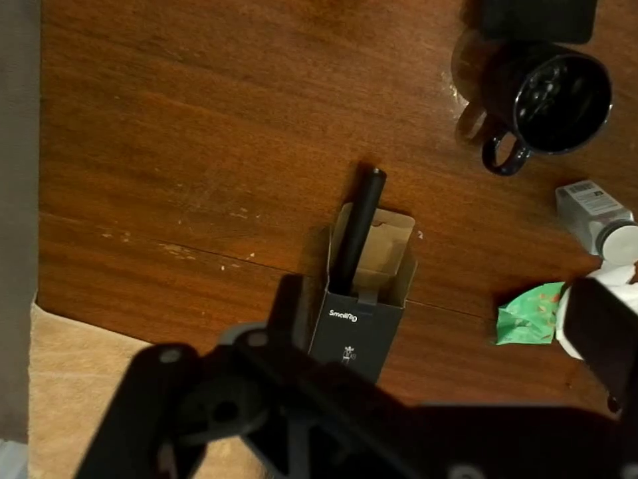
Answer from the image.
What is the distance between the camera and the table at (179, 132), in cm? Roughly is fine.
Maybe 50 centimetres.
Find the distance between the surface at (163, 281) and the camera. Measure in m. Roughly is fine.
That's 0.59 metres.
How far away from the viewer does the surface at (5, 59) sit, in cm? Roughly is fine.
The depth is 122 centimetres.
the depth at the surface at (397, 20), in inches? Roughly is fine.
It's roughly 18 inches from the lens.
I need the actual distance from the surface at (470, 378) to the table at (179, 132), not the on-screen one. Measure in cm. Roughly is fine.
It's about 49 centimetres.
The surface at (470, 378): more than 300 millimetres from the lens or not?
yes
